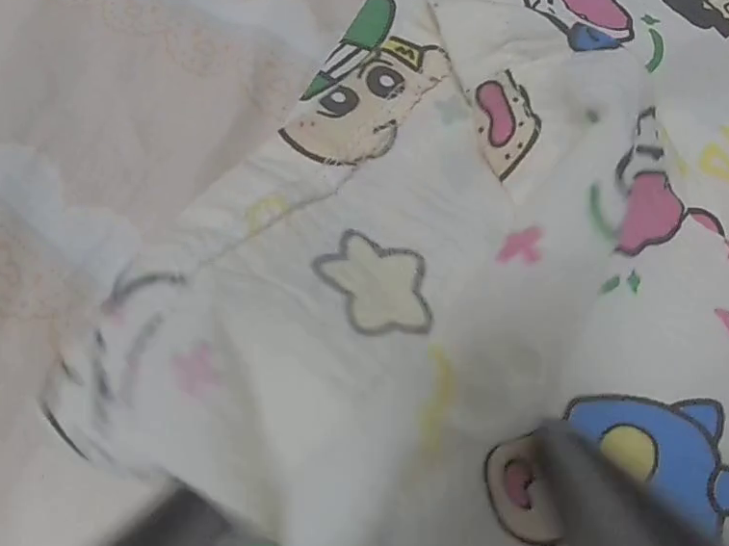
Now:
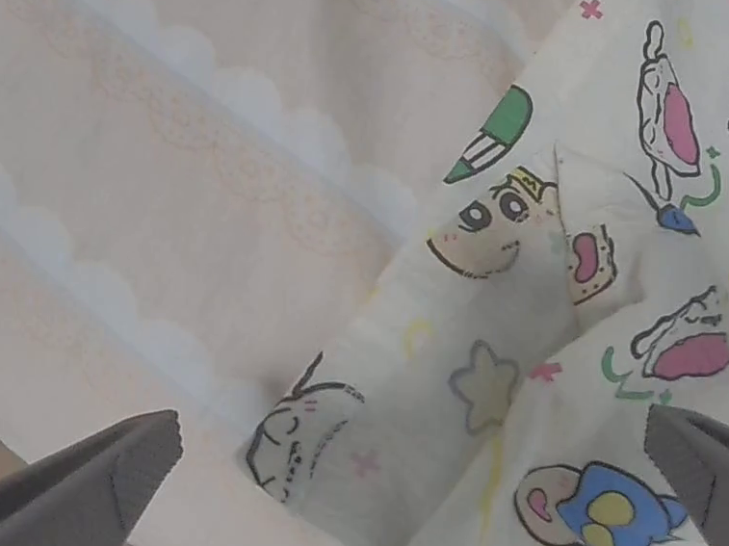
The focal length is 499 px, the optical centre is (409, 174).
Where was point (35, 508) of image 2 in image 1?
on the gripper
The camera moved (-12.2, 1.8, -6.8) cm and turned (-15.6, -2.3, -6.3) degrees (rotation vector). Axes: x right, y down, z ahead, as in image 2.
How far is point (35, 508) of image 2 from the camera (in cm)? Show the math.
In image 1: it moves with the camera, so can't triangulate
Depth by eye ~ 4.7 cm
